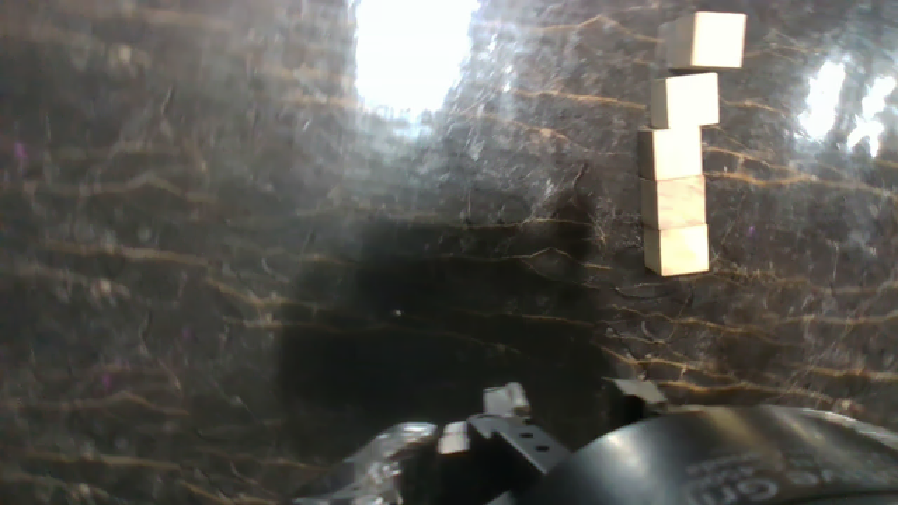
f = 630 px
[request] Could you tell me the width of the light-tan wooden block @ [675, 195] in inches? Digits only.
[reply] 1.5
